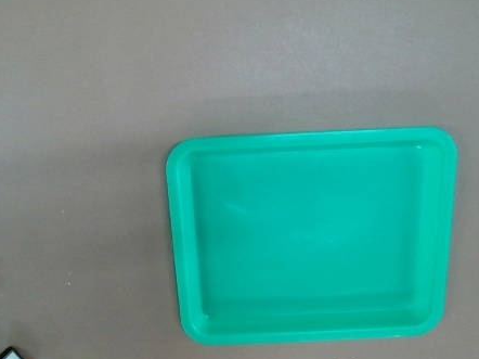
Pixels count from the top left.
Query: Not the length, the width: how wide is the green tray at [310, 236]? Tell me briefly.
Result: Roughly 334 millimeters.
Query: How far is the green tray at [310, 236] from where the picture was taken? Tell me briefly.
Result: Around 530 millimeters.
